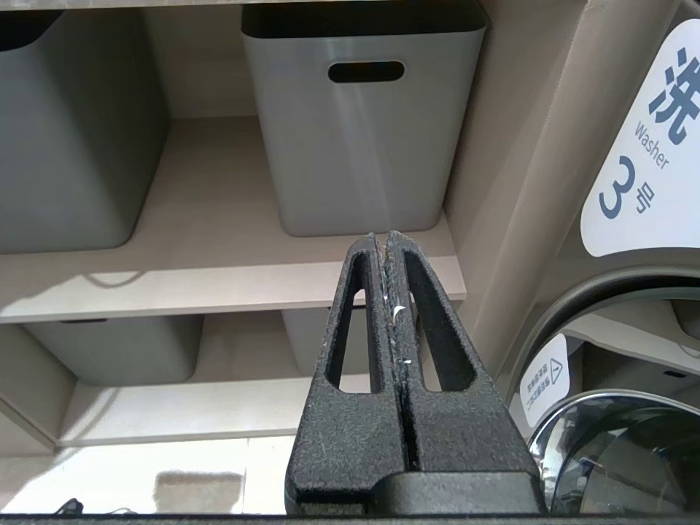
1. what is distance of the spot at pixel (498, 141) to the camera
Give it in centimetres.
~45.6 cm
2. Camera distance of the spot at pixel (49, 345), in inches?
~31.2 in
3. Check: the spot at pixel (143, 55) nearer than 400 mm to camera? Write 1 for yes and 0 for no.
0
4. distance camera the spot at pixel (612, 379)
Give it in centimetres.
~30.1 cm
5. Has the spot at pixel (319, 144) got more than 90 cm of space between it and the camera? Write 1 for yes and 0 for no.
0
